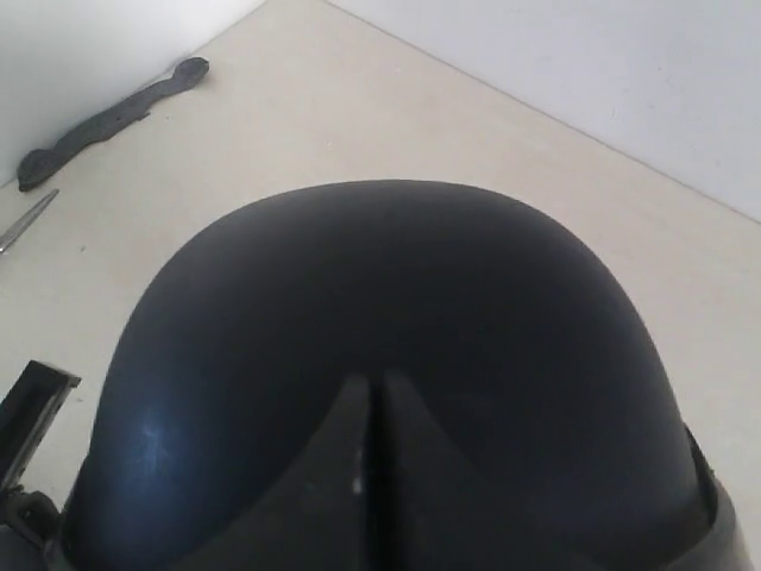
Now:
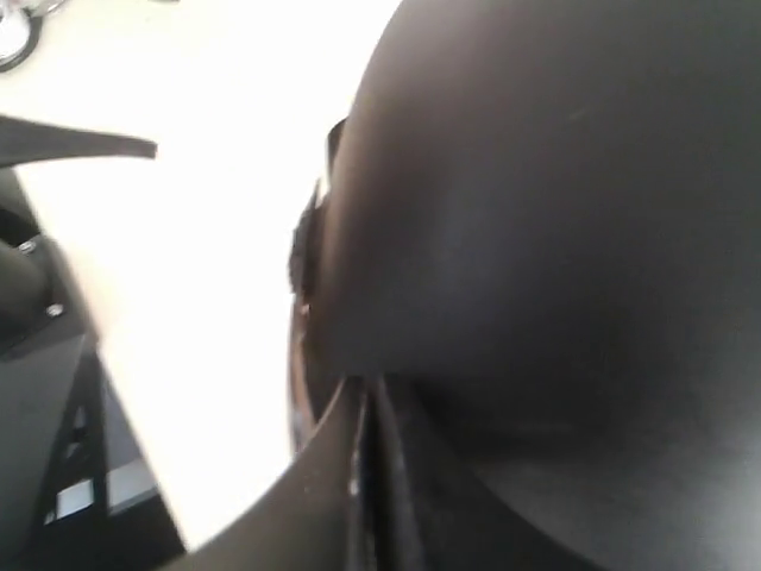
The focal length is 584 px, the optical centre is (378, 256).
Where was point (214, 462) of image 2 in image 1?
out of view
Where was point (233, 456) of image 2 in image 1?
out of view
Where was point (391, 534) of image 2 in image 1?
on the gripper
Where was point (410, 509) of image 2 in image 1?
on the gripper
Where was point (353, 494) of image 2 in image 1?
on the gripper
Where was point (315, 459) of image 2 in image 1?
on the gripper
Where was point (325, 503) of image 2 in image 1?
on the gripper
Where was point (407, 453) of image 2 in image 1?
on the gripper
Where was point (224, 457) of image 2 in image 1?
out of view
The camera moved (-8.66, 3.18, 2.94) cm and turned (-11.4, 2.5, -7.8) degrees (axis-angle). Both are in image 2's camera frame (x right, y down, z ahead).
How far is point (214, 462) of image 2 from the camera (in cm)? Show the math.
Match in image 1: out of view, so can't triangulate
Estimated depth: about 45.4 cm
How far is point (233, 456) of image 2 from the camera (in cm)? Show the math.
Match in image 1: out of view, so can't triangulate
Estimated depth: about 45.5 cm
